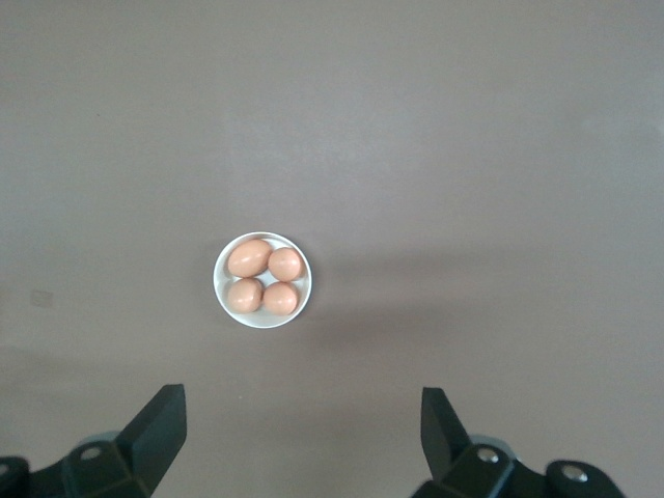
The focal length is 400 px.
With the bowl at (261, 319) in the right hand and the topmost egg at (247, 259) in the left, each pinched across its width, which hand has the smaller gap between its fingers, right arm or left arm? Left arm.
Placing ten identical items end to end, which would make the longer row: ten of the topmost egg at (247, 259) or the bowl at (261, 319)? The bowl.
